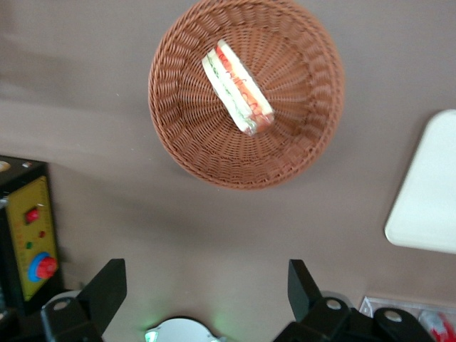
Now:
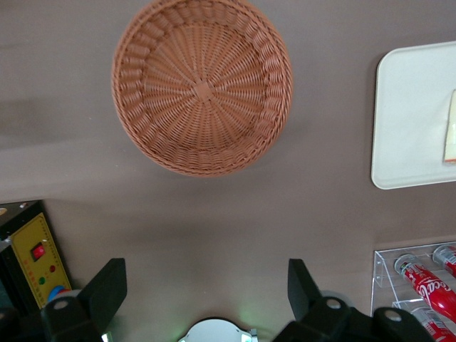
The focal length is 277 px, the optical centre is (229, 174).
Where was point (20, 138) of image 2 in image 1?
[39, 95]
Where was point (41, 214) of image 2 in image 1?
[43, 177]
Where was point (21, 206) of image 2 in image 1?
[25, 166]
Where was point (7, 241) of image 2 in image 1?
[3, 201]
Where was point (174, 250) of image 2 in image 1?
[168, 246]
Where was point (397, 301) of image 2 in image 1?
out of view
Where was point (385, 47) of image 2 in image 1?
[441, 104]
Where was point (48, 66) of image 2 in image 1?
[87, 29]
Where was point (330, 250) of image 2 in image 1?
[322, 285]
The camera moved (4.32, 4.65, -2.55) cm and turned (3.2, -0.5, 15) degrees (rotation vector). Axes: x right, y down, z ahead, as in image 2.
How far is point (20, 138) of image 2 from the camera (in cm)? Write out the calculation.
Match in image 1: (39, 95)
Lens distortion: small
With the camera's turn undone = (39, 95) rotated by (-3.2, 0.5, -15) degrees = (32, 162)
Shift in y = 162 - 138 = 24 px
Pixels from centre = 162 - 174 = -12 px
Depth = (focal length × move down - pixels from centre × move ahead) / shift = (277 × 4.65 - (-12) × (-2.55)) / 24 = (1288.05 - 30.6) / 24 = 1257.45 / 24 = 52.4 cm
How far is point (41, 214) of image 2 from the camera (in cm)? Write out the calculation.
Match in image 1: (43, 177)
Lens distortion: small
With the camera's turn undone = (43, 177) rotated by (-3.2, 0.5, -15) degrees = (54, 240)
Shift in y = 240 - 214 = 26 px
Pixels from centre = 240 - 174 = 66 px
Depth = (focal length × move down - pixels from centre × move ahead) / shift = (277 × 4.65 - 66 × (-2.55)) / 26 = (1288.05 - (-168.3)) / 26 = 1456.35 / 26 = 56.0 cm
